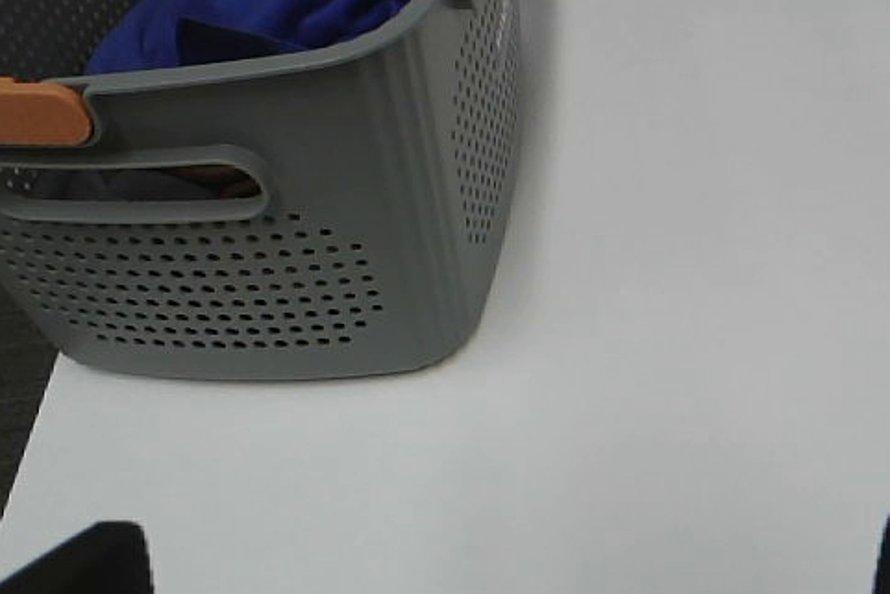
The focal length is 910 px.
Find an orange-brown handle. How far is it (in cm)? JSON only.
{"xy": [8, 110], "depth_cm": 32.2}
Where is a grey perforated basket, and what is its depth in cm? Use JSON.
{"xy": [276, 254], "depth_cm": 38.6}
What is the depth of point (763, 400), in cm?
43.2
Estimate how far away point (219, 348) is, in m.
0.44
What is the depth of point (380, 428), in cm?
44.5
